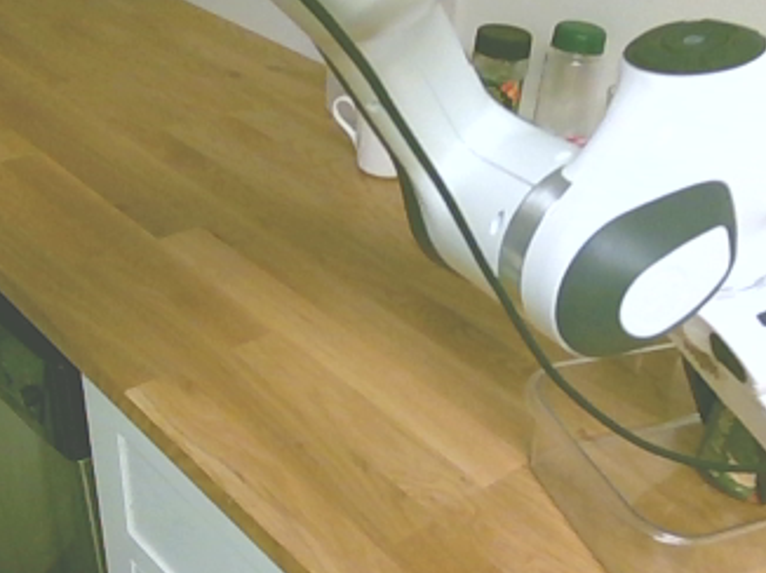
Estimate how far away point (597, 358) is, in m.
0.470
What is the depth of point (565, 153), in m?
0.488
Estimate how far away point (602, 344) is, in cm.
45.7
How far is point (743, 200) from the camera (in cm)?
46.5
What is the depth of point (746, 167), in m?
0.453
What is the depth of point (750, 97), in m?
0.434
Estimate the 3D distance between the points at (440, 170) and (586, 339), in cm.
12.9
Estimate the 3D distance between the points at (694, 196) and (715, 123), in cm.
3.4
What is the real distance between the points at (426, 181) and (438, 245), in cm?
3.8
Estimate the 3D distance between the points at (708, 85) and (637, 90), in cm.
3.2
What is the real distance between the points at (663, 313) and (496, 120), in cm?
14.5
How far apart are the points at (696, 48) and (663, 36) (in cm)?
2.4
